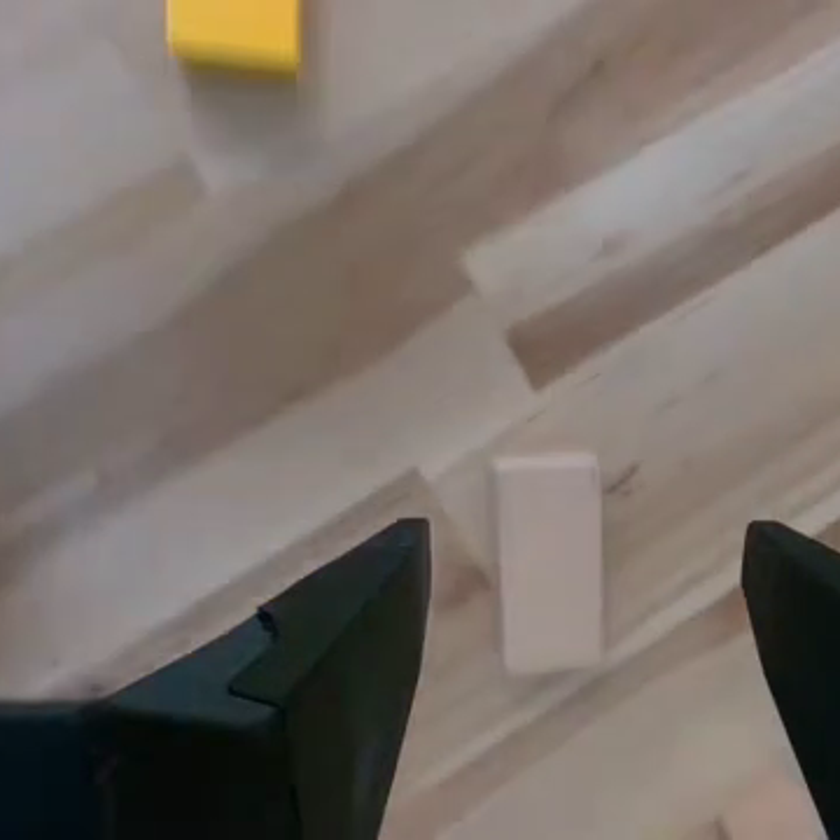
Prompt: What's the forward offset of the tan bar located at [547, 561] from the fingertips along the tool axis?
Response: 10.2 cm.

